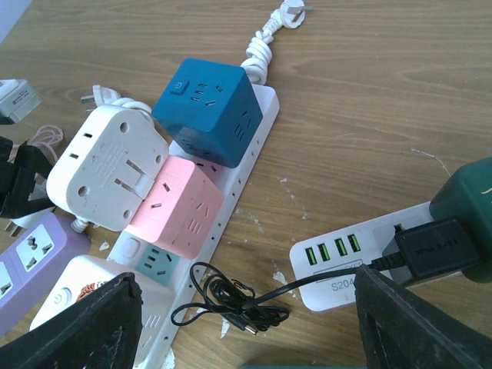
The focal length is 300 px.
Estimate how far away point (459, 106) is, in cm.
25.9
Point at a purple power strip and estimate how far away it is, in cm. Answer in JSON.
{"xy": [31, 284], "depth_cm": 27.4}
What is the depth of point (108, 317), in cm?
7.4
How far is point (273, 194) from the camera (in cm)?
27.2
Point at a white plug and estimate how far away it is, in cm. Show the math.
Location: (101, 178)
Edge pixels: (77, 216), (142, 115)
Apparent size = √((142 − 77)² + (216 − 115)²) = 120 px
True size ≈ 6.5 cm
Distance = focal length × true size ÷ apparent size = 300 × 6.5 ÷ 120 = 16.2 cm
